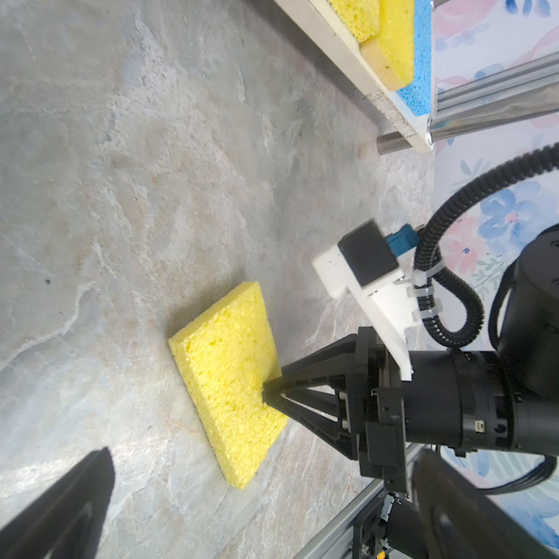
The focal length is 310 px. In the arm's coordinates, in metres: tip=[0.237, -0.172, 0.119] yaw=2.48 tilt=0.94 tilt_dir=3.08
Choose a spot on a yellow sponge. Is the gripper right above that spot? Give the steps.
Yellow sponge: pixel (224, 348)
Spot straight below the gripper: (103, 391)
Offset right in the image: about 0.071 m
Offset up in the image: about 0.013 m
Image right, in the arm's axes = (cos(yaw), sin(yaw)) = (cos(2.48), sin(2.48)) = (-0.789, 0.614)
Image up, in the arm's axes = (-sin(yaw), cos(yaw)) = (-0.614, -0.789)
Move = offset right * image right + offset up * image up = 0.071 * (-0.789, 0.614) + 0.013 * (-0.614, -0.789) = (-0.064, 0.033) m
New position = tip + move = (0.237, -0.172) + (-0.064, 0.033) = (0.173, -0.139) m
Length of the move = sqrt((-0.064)^2 + 0.033^2) = 0.072 m
Lined up (within 0.02 m)? 0.072 >= 0.02, so no
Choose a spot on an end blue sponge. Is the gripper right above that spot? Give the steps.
End blue sponge: pixel (413, 101)
Spot straight below the gripper: (103, 391)
Offset right in the image: about 0.277 m
Offset up in the image: about 0.231 m
Image right, in the arm's axes = (cos(yaw), sin(yaw)) = (cos(2.48), sin(2.48)) = (-0.789, 0.614)
Image up, in the arm's axes = (-sin(yaw), cos(yaw)) = (-0.614, -0.789)
Move = offset right * image right + offset up * image up = 0.277 * (-0.789, 0.614) + 0.231 * (-0.614, -0.789) = (-0.360, -0.012) m
New position = tip + move = (0.237, -0.172) + (-0.360, -0.012) = (-0.123, -0.184) m
Length of the move = sqrt((-0.360)^2 + (-0.012)^2) = 0.360 m
Lined up (within 0.02 m)? 0.360 >= 0.02, so no
